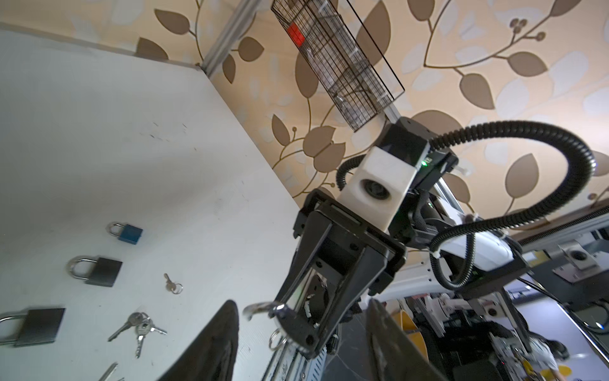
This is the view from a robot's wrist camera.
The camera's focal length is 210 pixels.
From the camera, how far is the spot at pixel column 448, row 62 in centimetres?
The camera is separated from the spot at pixel column 448, row 62 by 55.8 centimeters.
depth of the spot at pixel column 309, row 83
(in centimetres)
The z-distance from the camera to the spot at pixel column 309, row 83 is 69.4 centimeters.
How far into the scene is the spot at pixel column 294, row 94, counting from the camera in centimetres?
Along the camera's viewing axis, the spot at pixel column 294, row 94 is 72.1 centimeters out.
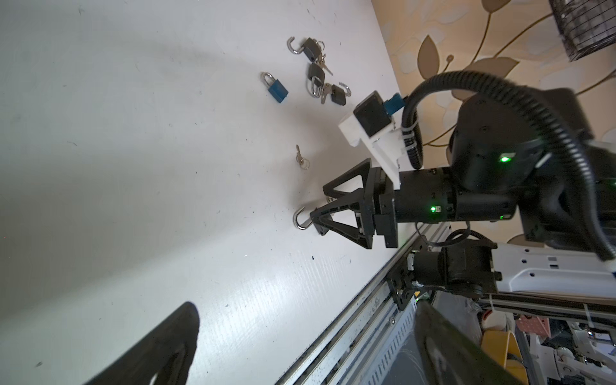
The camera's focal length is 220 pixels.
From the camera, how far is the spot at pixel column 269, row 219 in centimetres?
The camera is separated from the spot at pixel column 269, row 219 by 27.5 centimeters.
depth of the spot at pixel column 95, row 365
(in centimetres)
The z-distance from the camera to the spot at pixel column 95, row 365 is 15.8 centimeters.
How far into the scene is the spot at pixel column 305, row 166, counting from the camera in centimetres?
Along the camera's viewing axis, the spot at pixel column 305, row 166 is 33.2 centimeters out.
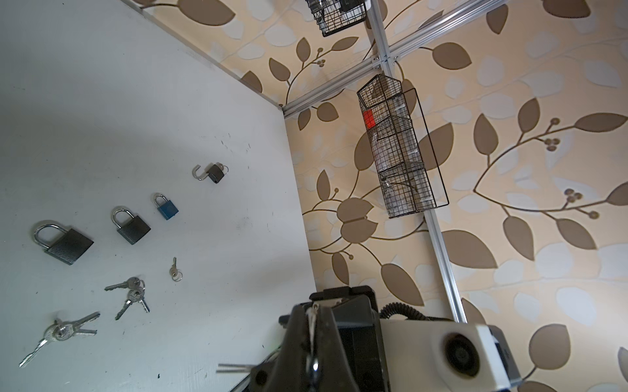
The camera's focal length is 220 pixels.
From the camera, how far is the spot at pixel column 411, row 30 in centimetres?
The camera is separated from the spot at pixel column 411, row 30 by 68.3 centimeters.
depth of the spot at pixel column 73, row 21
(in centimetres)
The z-distance from the camera to the spot at pixel column 73, row 21 is 33.9 centimeters.
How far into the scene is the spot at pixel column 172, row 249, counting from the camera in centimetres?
Along the camera's viewing axis, the spot at pixel column 172, row 249 is 38.1 centimeters out.
